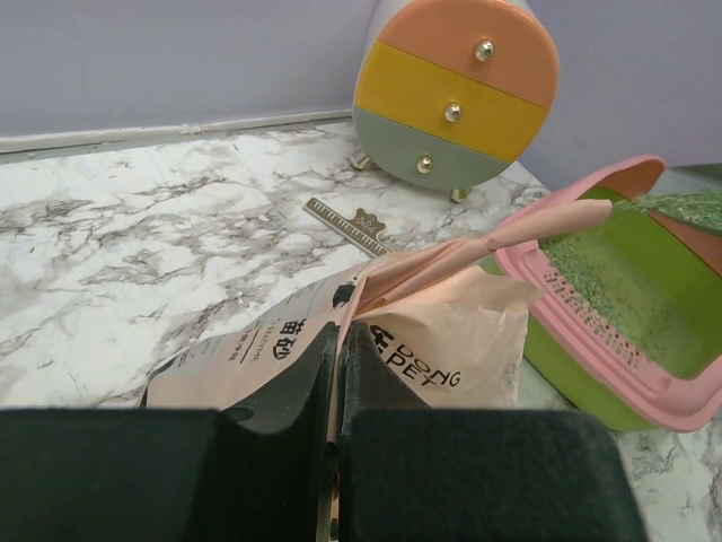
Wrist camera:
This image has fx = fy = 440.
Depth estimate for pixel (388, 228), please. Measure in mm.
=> 560
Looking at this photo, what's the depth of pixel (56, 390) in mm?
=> 323
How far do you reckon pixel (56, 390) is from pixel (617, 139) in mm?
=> 789
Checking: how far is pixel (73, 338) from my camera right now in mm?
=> 349
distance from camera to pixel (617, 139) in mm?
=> 694
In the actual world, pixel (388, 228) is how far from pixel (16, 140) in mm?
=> 412
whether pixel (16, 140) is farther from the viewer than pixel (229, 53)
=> no
